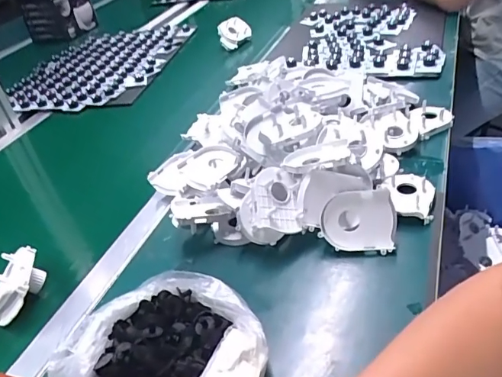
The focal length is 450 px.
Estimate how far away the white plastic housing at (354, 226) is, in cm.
51.2
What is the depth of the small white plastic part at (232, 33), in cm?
108.8
